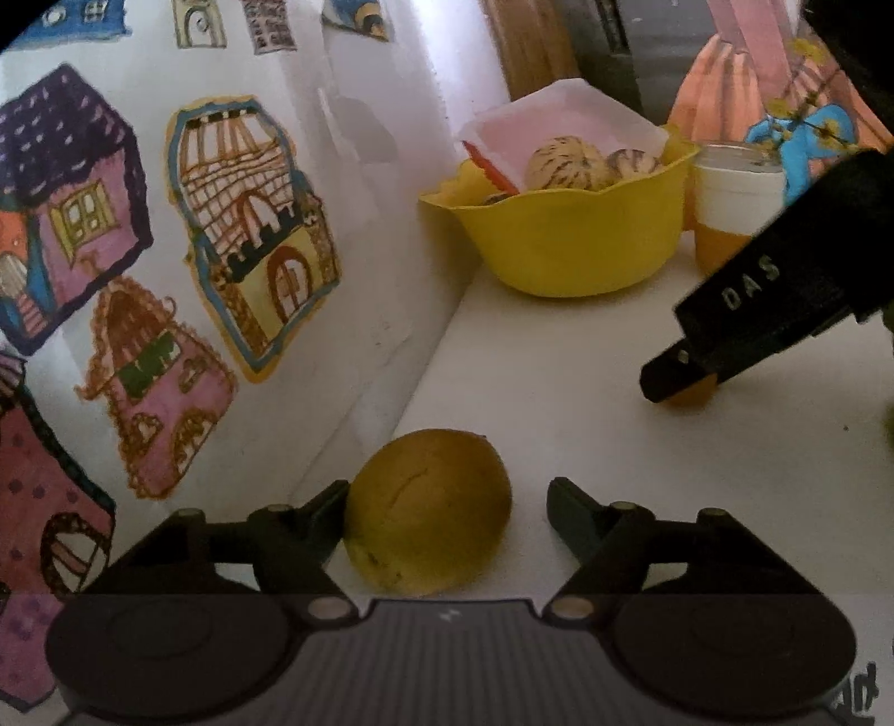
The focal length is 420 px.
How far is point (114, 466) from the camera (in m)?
0.074
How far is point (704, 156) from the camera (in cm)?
22.2
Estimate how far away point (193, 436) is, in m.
0.098
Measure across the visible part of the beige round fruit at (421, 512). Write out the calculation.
True size ≈ 5.3 cm
Endpoints: (346, 509), (508, 517)
Size in the image = sqrt((508 - 346)^2 + (517 - 509)^2) = 162 px
